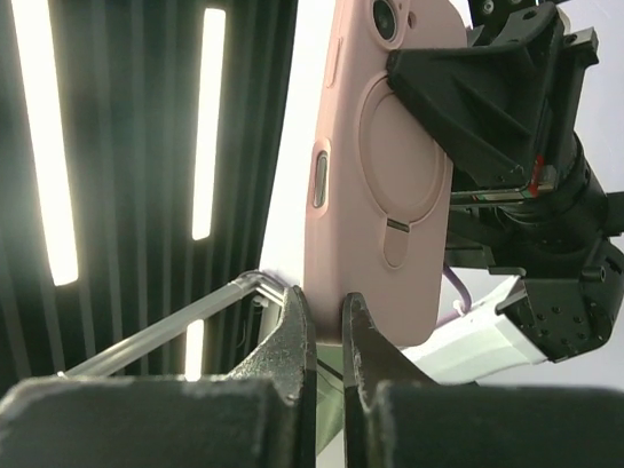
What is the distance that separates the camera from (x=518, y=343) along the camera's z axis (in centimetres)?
33.4

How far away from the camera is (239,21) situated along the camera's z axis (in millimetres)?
1713

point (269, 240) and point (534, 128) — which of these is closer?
point (534, 128)

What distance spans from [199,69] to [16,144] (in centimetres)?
66.0

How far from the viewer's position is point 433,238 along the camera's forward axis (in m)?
0.188

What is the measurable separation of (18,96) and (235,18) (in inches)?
30.74

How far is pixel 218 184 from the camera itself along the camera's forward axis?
2133 millimetres

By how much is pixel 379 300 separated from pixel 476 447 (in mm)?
132

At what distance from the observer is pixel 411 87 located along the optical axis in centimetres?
16.5

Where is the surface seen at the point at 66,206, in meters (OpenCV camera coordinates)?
(-0.850, -0.095, 1.600)

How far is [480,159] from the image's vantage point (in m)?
0.192

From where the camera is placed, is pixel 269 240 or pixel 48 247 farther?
pixel 48 247

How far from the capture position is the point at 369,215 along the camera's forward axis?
0.509ft

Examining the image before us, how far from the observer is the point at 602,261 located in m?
0.291

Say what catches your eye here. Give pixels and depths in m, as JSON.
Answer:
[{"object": "phone case", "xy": [385, 159], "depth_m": 0.164}]

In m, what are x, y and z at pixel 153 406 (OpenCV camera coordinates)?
(-0.012, 0.013, 0.033)

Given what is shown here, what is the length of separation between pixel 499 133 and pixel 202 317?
0.912m

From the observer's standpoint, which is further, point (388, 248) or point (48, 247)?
point (48, 247)
